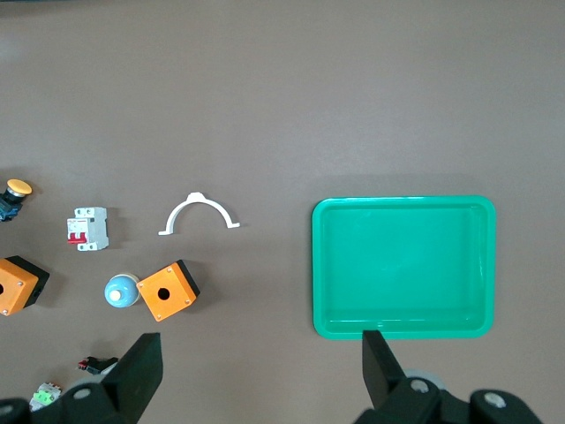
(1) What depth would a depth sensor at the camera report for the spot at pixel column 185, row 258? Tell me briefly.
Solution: About 652 mm.
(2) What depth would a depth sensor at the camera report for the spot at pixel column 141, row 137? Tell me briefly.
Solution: About 636 mm.
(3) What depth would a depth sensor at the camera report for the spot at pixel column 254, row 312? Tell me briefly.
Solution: About 656 mm.
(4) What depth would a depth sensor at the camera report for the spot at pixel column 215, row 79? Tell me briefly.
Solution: About 626 mm.
